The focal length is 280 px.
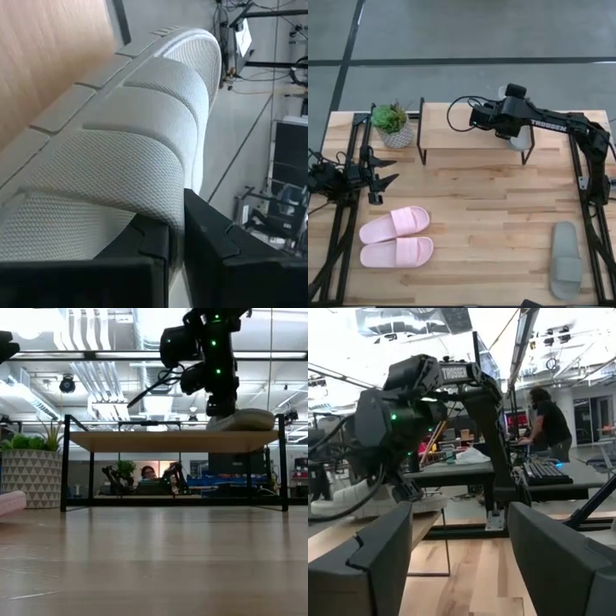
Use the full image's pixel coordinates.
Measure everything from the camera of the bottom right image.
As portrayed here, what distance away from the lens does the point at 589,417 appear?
5.027m

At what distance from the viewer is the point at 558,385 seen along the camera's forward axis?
5124 millimetres

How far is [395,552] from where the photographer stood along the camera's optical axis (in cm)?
7.5

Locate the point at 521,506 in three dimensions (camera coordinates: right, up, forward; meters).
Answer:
(0.021, -0.016, 0.103)

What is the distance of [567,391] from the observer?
511.7 centimetres

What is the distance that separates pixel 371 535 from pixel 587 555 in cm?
5.4

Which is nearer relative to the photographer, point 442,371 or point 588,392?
point 442,371

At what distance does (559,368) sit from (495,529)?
4.842m

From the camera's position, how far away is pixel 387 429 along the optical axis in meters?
0.347

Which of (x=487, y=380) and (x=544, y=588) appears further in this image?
(x=487, y=380)

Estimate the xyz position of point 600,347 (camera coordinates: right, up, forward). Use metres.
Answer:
(2.353, 1.946, 4.937)

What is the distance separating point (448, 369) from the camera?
496 millimetres

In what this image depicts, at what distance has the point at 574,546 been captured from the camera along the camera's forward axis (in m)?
0.071

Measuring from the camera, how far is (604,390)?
16.600 ft

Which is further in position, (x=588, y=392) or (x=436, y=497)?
(x=588, y=392)

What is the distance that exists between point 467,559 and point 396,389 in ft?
1.736
